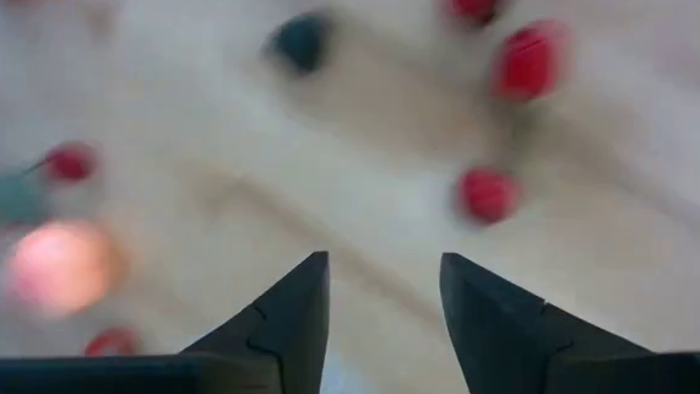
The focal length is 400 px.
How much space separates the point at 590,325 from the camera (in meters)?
0.066

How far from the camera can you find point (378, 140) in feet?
0.608

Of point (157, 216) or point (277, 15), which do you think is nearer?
point (277, 15)

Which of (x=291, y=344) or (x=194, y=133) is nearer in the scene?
(x=291, y=344)

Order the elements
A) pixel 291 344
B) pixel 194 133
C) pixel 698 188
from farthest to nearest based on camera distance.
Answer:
pixel 194 133 → pixel 698 188 → pixel 291 344

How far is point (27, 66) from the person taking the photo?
251 millimetres

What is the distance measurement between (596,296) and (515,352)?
13.6cm

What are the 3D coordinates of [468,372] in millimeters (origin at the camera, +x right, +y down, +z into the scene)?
(27, 39, 88)

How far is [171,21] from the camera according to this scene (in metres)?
0.206

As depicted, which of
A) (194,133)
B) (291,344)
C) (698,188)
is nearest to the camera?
(291,344)

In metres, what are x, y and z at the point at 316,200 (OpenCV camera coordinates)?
(-0.017, 0.002, 0.206)

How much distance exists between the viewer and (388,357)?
0.730 ft

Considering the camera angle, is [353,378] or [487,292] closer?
[487,292]

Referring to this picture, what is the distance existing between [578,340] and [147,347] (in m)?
0.300

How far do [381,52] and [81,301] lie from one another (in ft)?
0.785

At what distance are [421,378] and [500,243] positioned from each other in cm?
9.5

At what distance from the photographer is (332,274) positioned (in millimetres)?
214

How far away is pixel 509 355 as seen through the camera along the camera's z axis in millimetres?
70

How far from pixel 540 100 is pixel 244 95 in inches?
5.39

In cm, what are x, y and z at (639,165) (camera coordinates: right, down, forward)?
(11.4, -1.3, 15.4)

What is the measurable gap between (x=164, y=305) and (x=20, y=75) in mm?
172

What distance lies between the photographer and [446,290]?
10.1cm

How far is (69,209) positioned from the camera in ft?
0.877
